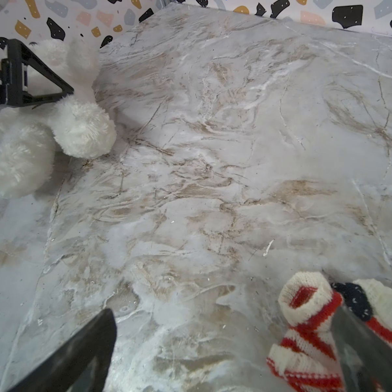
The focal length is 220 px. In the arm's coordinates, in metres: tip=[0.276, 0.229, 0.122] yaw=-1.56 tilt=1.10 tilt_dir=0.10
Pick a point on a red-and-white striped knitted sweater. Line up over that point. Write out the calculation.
Red-and-white striped knitted sweater: at (306, 325)
Where the gripper would land: (246, 340)
Gap right in the image ≈ 0.046 m
Gap up in the image ≈ 0.005 m
Image right, in the arm's axes = (cos(yaw), sin(yaw)) = (cos(-1.56), sin(-1.56)) = (0.011, -1.000)
Image up, in the arm's axes = (-sin(yaw), cos(yaw)) = (1.000, 0.011)
Move = gap right × image right + gap up × image up = 0.046 × (0.011, -1.000) + 0.005 × (1.000, 0.011) = (0.006, -0.046) m
Target = tip + move = (0.276, 0.229) + (0.006, -0.046) = (0.282, 0.183) m
Length of the move = √(0.006² + (-0.046)²) = 0.046 m
Lined up to begin with (within 0.02 m)? 0.046 ≥ 0.02, so no
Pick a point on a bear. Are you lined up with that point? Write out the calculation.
Bear: at (27, 153)
Where the gripper would land: (246, 340)
Gap right in the image ≈ -0.255 m
Gap up in the image ≈ 0.189 m
Image right, in the arm's axes = (cos(yaw), sin(yaw)) = (cos(-1.56), sin(-1.56)) = (0.011, -1.000)
Image up, in the arm's axes = (-sin(yaw), cos(yaw)) = (1.000, 0.011)
Move = gap right × image right + gap up × image up = -0.255 × (0.011, -1.000) + 0.189 × (1.000, 0.011) = (0.186, 0.257) m
Target = tip + move = (0.276, 0.229) + (0.186, 0.257) = (0.462, 0.486) m
Length of the move = √(0.186² + 0.257²) = 0.317 m
Lined up (within 0.02 m)? 0.317 ≥ 0.02, so no
